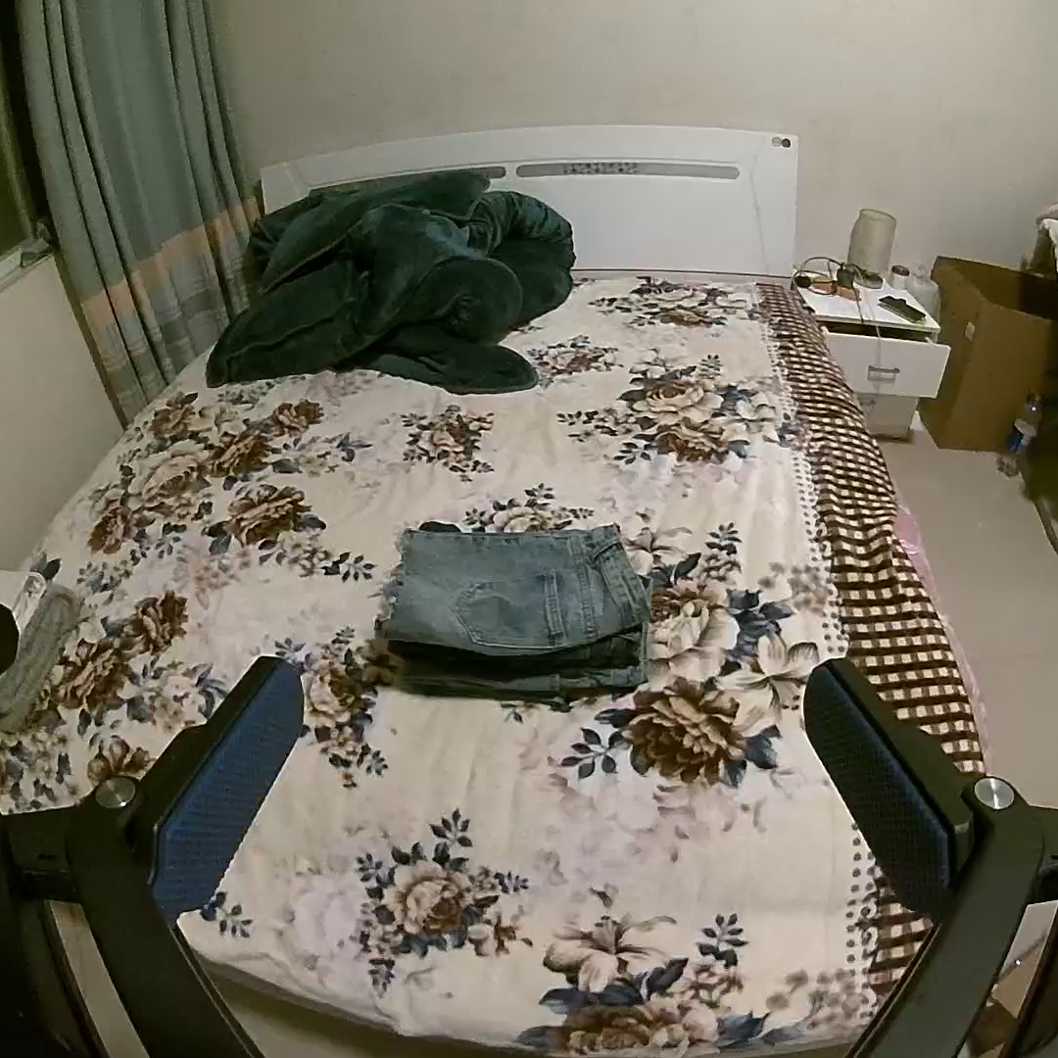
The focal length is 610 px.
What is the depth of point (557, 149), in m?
1.688
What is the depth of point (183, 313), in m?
1.672
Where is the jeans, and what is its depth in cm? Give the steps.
Location: (542, 617)
Edges: (391, 612), (648, 614)
Span in the image = √((648 − 391)² + (614 − 612)²) = 257 px
Physical span ≈ 30.6 cm
Distance from the camera = focal length × physical span / span in the image = 610 × 30.6 / 257 = 72.6 cm
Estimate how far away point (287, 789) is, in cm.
65.3
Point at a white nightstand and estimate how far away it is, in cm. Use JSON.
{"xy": [889, 360], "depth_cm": 160.0}
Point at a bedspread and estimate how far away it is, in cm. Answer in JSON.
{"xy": [650, 869], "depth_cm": 58.0}
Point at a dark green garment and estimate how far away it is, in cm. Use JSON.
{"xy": [406, 276], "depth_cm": 126.9}
